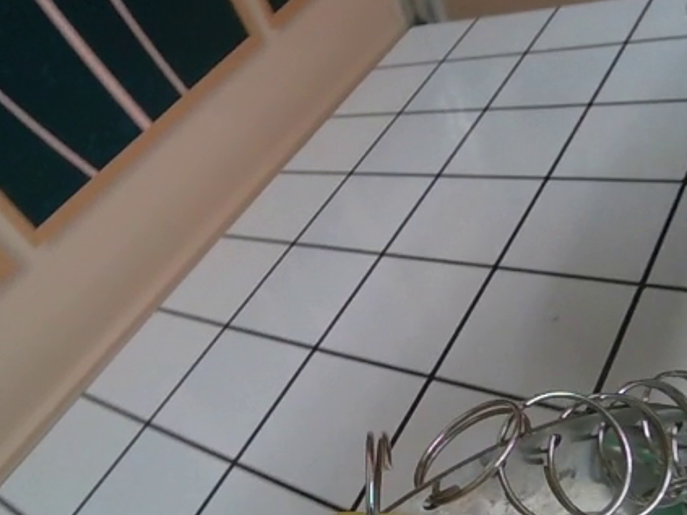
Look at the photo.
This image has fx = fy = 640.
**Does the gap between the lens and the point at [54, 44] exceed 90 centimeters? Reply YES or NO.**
NO

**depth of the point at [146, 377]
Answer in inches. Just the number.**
20.6

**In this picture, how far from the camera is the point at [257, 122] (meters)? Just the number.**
0.723

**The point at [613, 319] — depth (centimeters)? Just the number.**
37.7

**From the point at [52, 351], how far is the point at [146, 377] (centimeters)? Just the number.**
10.5

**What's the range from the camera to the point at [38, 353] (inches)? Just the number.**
21.9

